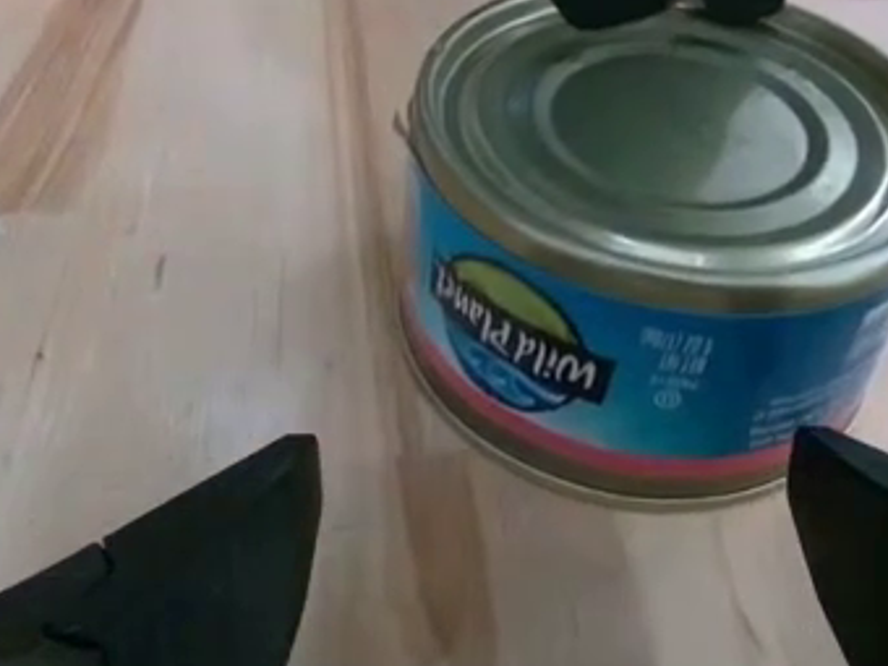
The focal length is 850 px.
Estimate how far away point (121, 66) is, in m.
0.202
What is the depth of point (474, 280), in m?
0.111
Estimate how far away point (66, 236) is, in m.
0.162
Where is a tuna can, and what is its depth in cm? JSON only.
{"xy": [688, 181], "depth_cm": 11.2}
